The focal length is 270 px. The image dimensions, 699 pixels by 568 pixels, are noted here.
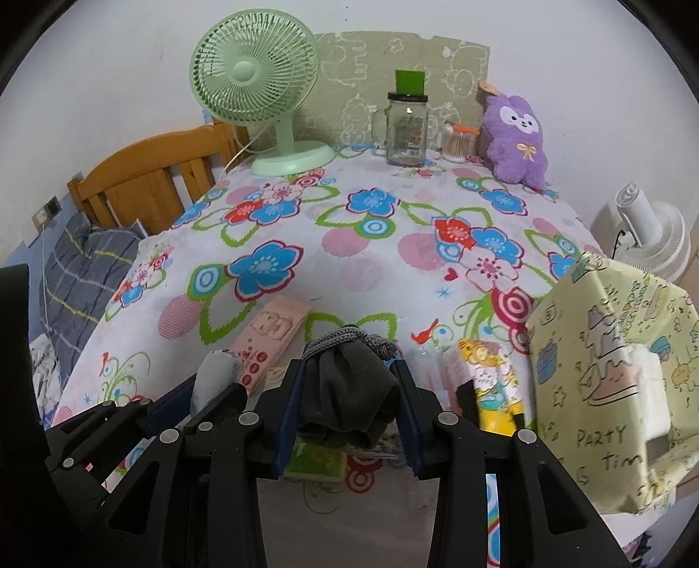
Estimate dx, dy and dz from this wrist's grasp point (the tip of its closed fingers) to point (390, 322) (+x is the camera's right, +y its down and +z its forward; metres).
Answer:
(0.035, -0.018, 0.092)

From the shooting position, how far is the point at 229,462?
0.187 ft

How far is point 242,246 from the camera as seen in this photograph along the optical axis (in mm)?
306

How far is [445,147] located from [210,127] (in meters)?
0.553

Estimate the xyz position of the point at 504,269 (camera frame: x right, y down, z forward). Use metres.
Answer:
(0.171, -0.032, 0.255)

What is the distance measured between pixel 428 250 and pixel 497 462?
245mm

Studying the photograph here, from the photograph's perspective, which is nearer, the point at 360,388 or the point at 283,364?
the point at 360,388

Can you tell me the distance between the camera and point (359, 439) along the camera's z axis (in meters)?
0.106

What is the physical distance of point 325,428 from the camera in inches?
4.20

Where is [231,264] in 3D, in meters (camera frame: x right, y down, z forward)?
(-0.130, -0.040, 0.283)

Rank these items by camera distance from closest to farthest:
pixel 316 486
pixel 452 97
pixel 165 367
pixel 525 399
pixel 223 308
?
pixel 316 486
pixel 525 399
pixel 165 367
pixel 223 308
pixel 452 97

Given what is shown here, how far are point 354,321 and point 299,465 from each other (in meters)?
0.125

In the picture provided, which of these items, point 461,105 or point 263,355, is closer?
point 263,355

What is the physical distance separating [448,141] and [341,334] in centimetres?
51.0

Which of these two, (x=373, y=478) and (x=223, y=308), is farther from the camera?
(x=223, y=308)

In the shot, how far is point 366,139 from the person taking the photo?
54.2 centimetres

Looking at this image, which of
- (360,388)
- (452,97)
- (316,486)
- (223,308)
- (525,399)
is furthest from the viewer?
(452,97)

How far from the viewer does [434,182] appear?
0.401m

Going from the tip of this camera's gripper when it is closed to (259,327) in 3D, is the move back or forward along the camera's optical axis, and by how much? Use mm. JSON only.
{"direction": "forward", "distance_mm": 84}

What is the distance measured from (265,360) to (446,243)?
0.227 metres

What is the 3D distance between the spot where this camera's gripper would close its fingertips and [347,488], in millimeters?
82

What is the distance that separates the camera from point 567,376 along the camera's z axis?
119 mm

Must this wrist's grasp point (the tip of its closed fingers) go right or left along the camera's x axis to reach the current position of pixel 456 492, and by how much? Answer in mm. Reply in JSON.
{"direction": "right", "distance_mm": 25}

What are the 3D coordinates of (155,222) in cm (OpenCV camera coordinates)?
(-67.5, -27.2, 74.5)

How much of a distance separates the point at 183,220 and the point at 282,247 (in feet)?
0.724

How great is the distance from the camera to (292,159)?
17.60 inches

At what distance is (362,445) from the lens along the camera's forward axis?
0.106 meters
